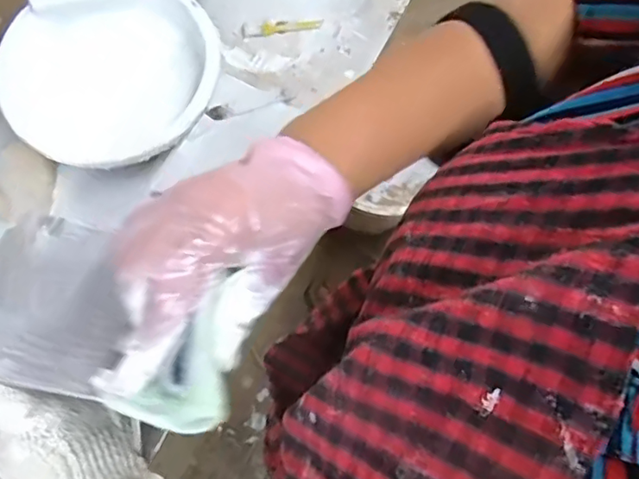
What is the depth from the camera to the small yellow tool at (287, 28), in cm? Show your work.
Opposite edges: (240, 32), (322, 21)
Physical size parallel to the image plane ~ 10.3 cm
Size in pixels = sqrt((322 - 240)**2 + (32 - 21)**2) = 83 px
Focal length ~ 550 px
Distance = focal length * physical size / size in pixels = 550 * 10.3 / 83 = 68.3 cm
